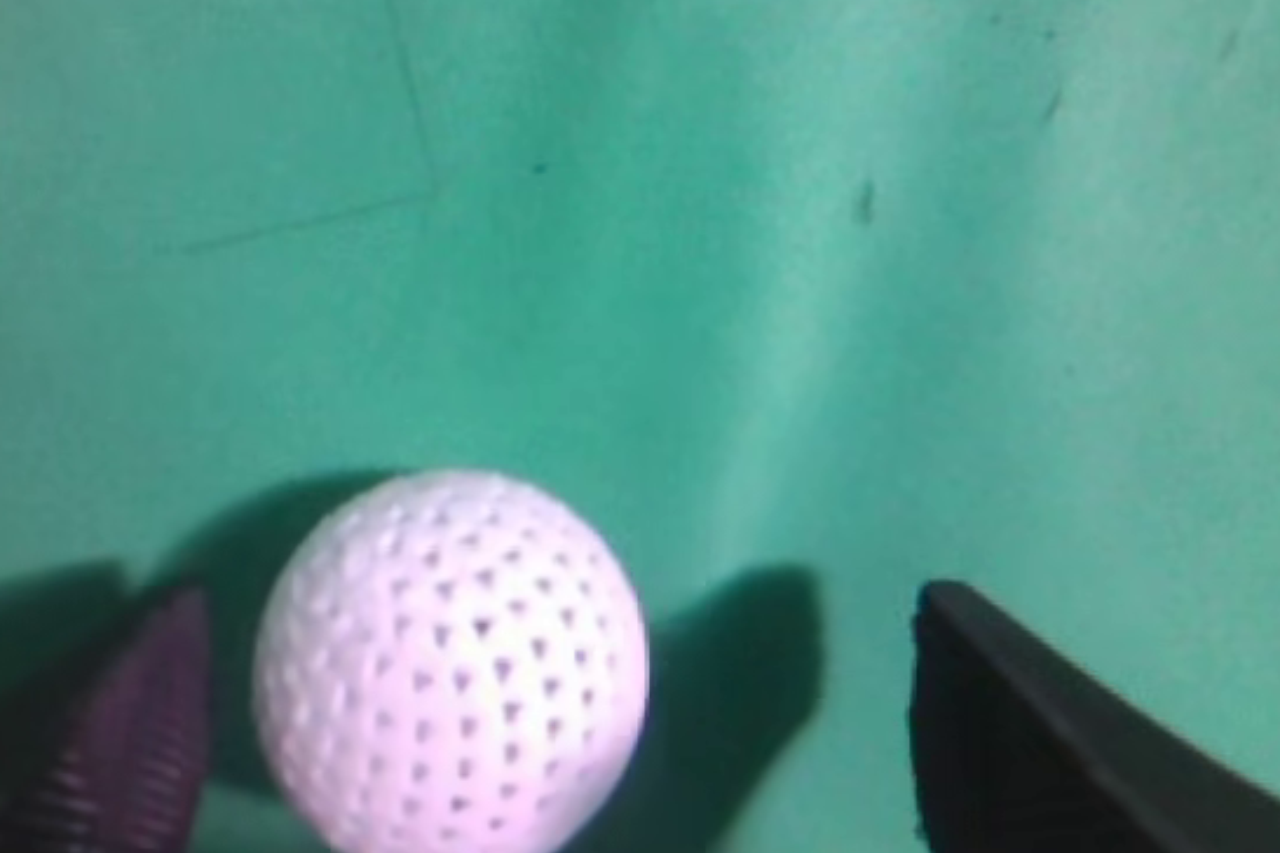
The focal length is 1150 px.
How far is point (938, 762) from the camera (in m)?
0.106
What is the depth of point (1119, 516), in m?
0.145
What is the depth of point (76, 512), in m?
0.145
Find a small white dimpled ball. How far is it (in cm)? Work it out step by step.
Position in the image: (453, 669)
Edge pixels: (307, 819), (594, 533)
Apparent size = √((594 - 307)² + (819 - 533)²) = 405 px
Actual size ≈ 4.0 cm
Depth = focal length · actual size / apparent size = 1150 · 4.0 / 405 = 11.4 cm
